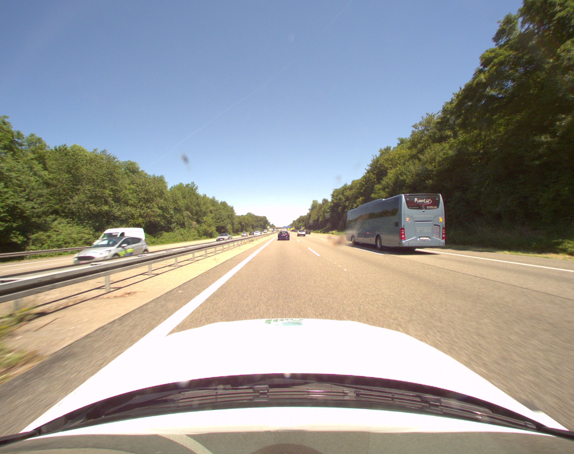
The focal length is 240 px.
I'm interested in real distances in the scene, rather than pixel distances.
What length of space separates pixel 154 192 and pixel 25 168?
22.0 m

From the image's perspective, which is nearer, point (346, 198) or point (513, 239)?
point (513, 239)

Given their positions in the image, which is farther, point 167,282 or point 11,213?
point 11,213

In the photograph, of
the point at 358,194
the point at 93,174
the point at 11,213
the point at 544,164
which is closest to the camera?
the point at 544,164

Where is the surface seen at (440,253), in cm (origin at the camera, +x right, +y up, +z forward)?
(848, -149, 1342)

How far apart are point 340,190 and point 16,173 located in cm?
7003

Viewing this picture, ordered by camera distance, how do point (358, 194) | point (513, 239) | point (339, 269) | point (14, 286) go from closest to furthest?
point (14, 286), point (339, 269), point (513, 239), point (358, 194)

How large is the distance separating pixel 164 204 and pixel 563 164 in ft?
190

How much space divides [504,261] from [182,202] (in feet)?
216

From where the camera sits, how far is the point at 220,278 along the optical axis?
7.35m

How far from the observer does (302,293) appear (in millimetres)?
5548

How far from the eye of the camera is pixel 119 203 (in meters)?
41.9

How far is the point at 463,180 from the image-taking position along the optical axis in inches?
910

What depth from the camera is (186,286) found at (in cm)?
623

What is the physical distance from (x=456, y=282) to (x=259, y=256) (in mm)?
9291

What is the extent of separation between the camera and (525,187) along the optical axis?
17.5m

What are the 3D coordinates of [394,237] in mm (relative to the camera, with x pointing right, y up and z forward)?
(6404, -627, 14372)

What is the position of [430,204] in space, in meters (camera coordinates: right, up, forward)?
(7.29, 1.13, 12.29)

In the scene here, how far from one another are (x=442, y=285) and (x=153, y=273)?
895cm

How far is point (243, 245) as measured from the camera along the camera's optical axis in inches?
908

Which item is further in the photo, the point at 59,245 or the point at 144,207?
the point at 144,207

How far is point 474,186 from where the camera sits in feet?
70.8

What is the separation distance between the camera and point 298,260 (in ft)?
37.0
